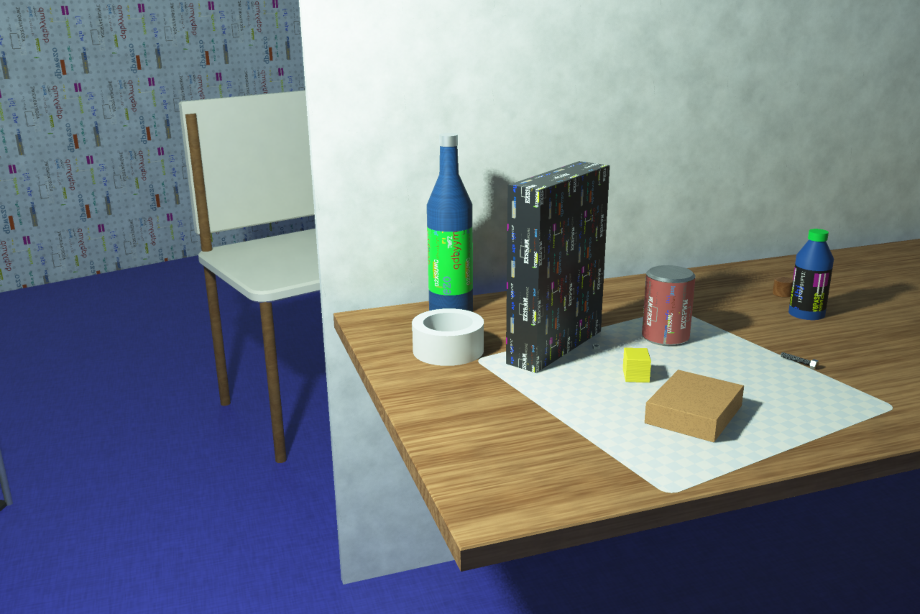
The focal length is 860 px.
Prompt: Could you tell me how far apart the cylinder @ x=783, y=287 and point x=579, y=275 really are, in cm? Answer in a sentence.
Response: The actual distance between the cylinder @ x=783, y=287 and point x=579, y=275 is close to 46 cm.

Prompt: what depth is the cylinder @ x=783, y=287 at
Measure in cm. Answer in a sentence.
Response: Relative to the camera, the cylinder @ x=783, y=287 sits at a depth of 152 cm.

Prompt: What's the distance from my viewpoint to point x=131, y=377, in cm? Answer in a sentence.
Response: Looking through the camera, point x=131, y=377 is about 264 cm away.

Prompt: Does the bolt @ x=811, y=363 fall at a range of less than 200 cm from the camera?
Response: Yep.

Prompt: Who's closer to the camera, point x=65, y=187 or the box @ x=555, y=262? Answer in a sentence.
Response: Comparing point x=65, y=187 with the box @ x=555, y=262, the nearer to the camera is the box @ x=555, y=262.

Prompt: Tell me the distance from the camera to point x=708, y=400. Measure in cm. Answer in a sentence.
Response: The depth at point x=708, y=400 is 110 cm.

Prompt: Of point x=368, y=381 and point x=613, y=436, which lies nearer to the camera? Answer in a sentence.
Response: Between point x=368, y=381 and point x=613, y=436, the one more in the foreground is point x=613, y=436.

